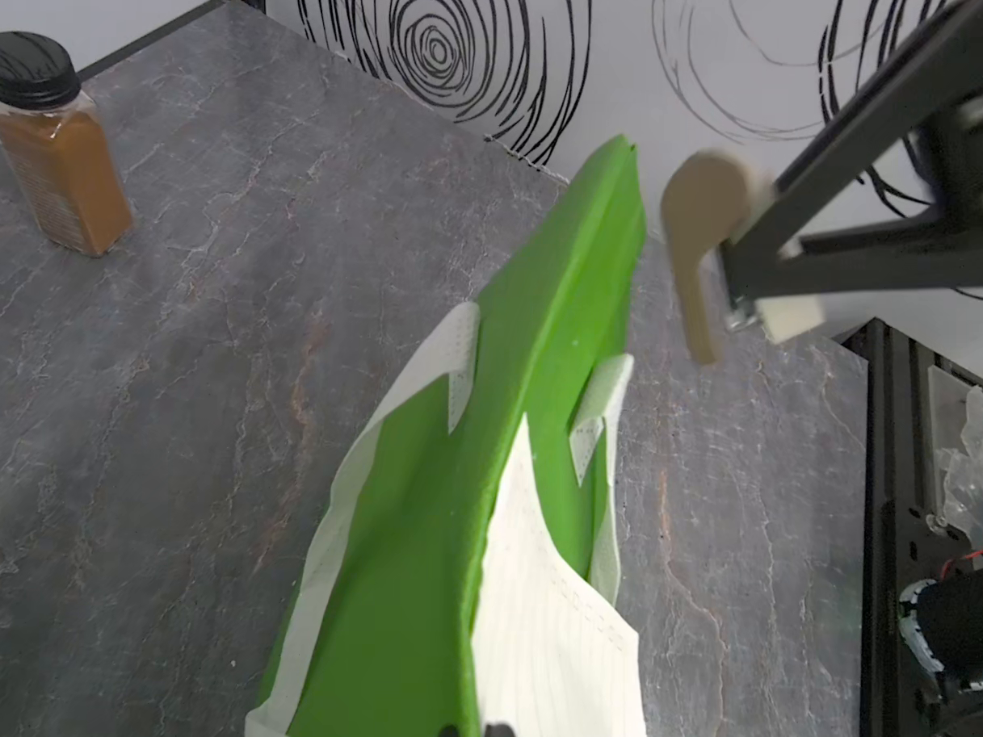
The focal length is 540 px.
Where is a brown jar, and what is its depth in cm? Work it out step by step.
Location: (44, 123)
Edge pixels: (9, 162), (98, 118)
Span in the image = sqrt((98 - 9)**2 + (162 - 118)**2) = 99 px
Physical span ~ 5.4 cm
Distance from the camera = focal length * physical span / span in the image = 540 * 5.4 / 99 = 29.5 cm
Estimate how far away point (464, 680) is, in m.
0.082
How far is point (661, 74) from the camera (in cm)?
48.2
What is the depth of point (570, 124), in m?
0.545
